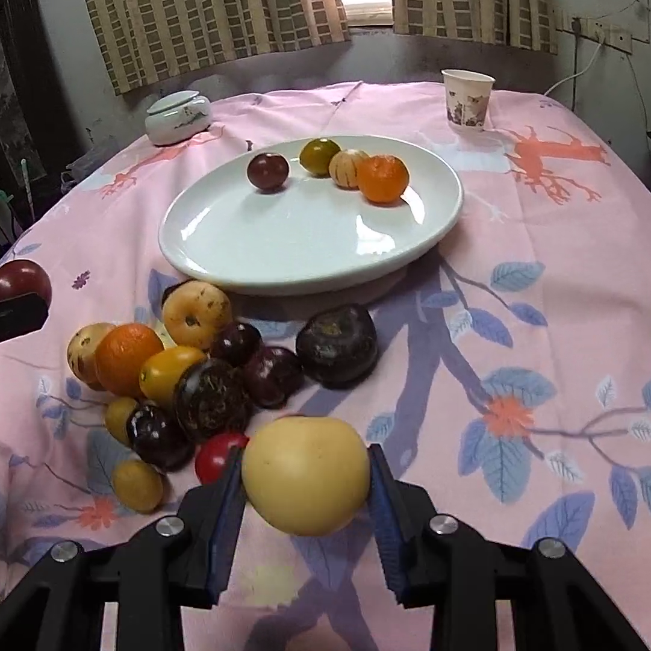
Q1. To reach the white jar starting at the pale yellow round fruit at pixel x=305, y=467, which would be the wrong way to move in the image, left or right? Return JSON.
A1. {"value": "right"}

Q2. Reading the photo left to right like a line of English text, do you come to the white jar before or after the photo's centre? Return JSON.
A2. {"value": "before"}

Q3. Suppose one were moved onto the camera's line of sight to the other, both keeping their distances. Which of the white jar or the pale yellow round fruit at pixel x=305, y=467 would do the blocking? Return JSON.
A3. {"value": "the pale yellow round fruit"}

